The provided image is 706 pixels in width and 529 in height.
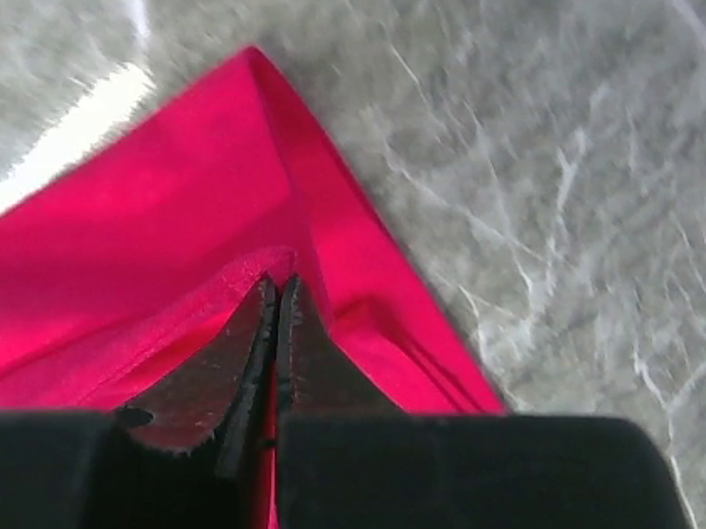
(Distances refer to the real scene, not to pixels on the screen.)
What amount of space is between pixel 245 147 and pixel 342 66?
40 mm

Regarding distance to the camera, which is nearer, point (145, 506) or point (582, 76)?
point (145, 506)

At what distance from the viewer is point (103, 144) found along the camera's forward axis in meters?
0.208

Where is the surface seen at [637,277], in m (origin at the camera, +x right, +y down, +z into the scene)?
(0.097, 0.004, 0.233)

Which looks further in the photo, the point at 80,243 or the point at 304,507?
the point at 80,243

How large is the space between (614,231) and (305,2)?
0.412ft

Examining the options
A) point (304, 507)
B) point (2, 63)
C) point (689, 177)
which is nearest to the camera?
point (304, 507)

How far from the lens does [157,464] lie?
0.140 feet

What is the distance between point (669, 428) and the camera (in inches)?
10.22

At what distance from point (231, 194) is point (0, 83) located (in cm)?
8.1

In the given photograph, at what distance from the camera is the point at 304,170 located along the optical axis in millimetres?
212

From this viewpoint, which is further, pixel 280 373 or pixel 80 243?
pixel 80 243

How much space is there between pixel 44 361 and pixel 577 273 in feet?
0.624

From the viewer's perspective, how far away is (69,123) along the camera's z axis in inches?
8.07

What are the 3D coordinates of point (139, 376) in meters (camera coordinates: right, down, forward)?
(-0.076, 0.040, 0.233)

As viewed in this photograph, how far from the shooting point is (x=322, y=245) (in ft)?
0.729

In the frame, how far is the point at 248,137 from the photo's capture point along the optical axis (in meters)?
0.208

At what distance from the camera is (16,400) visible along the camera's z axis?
235mm

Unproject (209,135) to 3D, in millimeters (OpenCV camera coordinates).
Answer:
(-46, -41, 207)

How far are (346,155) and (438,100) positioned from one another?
3.4 centimetres

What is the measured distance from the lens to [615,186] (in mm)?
220

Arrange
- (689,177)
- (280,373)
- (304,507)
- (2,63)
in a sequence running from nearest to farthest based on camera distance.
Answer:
(304,507) → (280,373) → (2,63) → (689,177)

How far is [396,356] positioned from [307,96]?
9.6 centimetres
